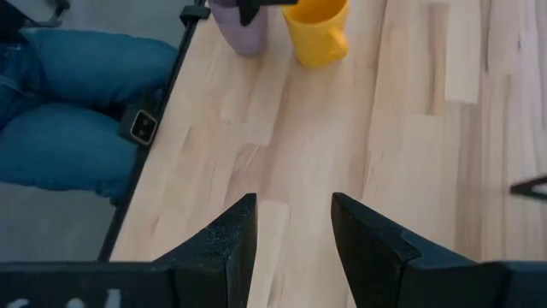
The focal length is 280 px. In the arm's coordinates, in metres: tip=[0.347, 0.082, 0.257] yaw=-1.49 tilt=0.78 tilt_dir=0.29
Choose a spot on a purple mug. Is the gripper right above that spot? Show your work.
Purple mug: pixel (245, 38)
Where the gripper would land: (320, 249)
Gap right in the picture ≈ -0.094 m
Gap up in the picture ≈ 0.314 m
Picture right, in the arm's axes = (cos(yaw), sin(yaw)) = (cos(-1.49), sin(-1.49)) = (0.081, -0.997)
Picture up, in the arm's axes = (-sin(yaw), cos(yaw)) = (0.997, 0.081)
Move = gap right · picture right + gap up · picture up = -0.094 · (0.081, -0.997) + 0.314 · (0.997, 0.081) = (0.305, 0.119) m
Target = tip + move = (0.347, 0.082) + (0.305, 0.119) = (0.652, 0.201) m
Length of the move = √(0.305² + 0.119²) = 0.327 m
Lined up (within 0.02 m)? 0.327 ≥ 0.02, so no
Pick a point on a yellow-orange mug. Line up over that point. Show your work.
Yellow-orange mug: pixel (320, 35)
Where the gripper would land: (320, 249)
Gap right in the picture ≈ 0.020 m
Gap up in the picture ≈ 0.264 m
Picture right, in the arm's axes = (cos(yaw), sin(yaw)) = (cos(-1.49), sin(-1.49)) = (0.081, -0.997)
Picture up, in the arm's axes = (-sin(yaw), cos(yaw)) = (0.997, 0.081)
Move = gap right · picture right + gap up · picture up = 0.020 · (0.081, -0.997) + 0.264 · (0.997, 0.081) = (0.265, 0.001) m
Target = tip + move = (0.347, 0.082) + (0.265, 0.001) = (0.612, 0.083) m
Length of the move = √(0.265² + 0.001²) = 0.265 m
Lined up before moving (within 0.02 m)? 0.265 ≥ 0.02, so no
